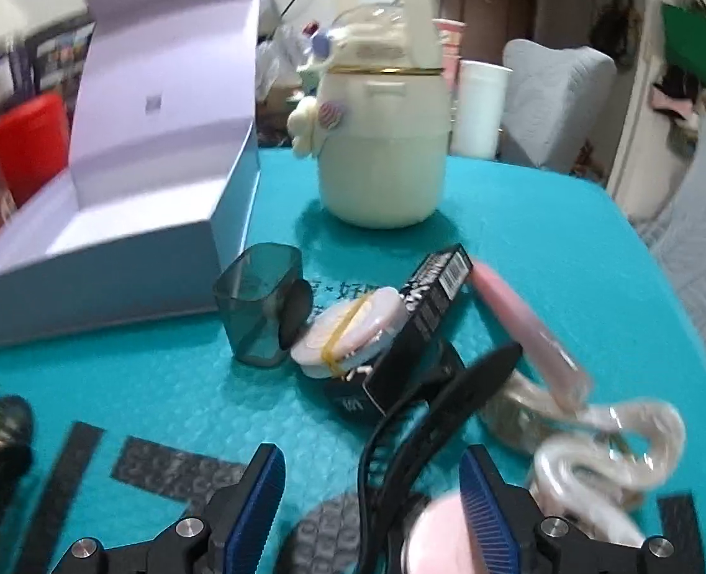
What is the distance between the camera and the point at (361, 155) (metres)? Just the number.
0.236
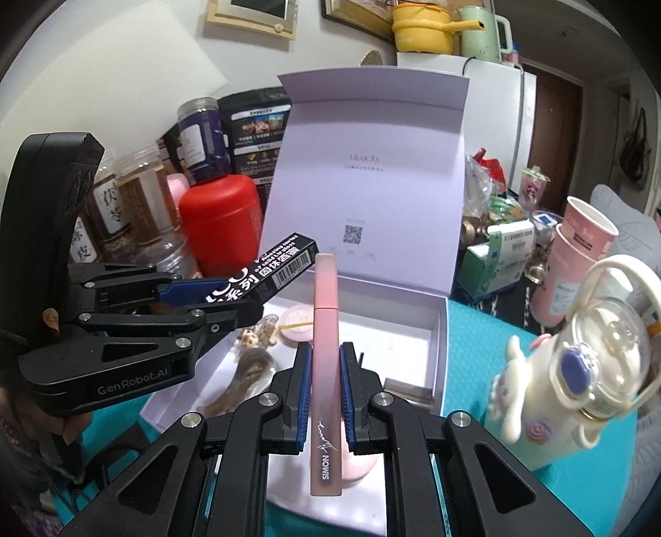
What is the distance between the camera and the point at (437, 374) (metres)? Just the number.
0.195
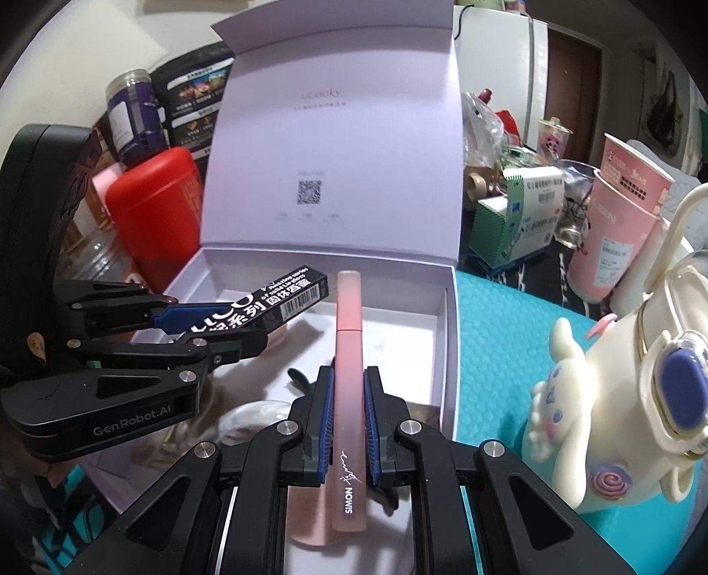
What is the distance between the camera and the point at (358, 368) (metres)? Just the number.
0.118
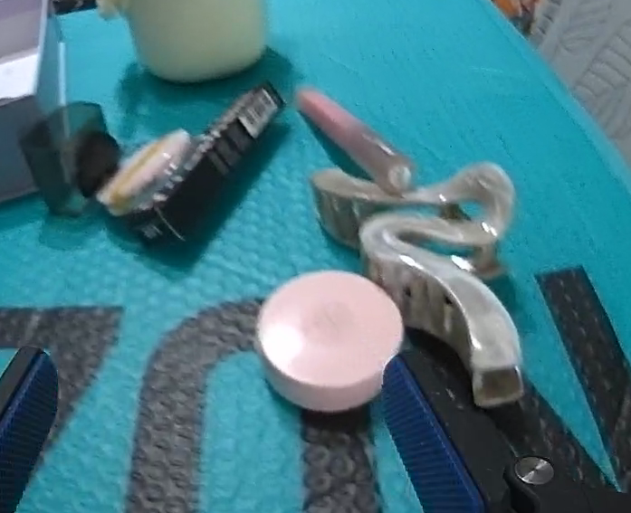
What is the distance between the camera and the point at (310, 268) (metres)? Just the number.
0.236
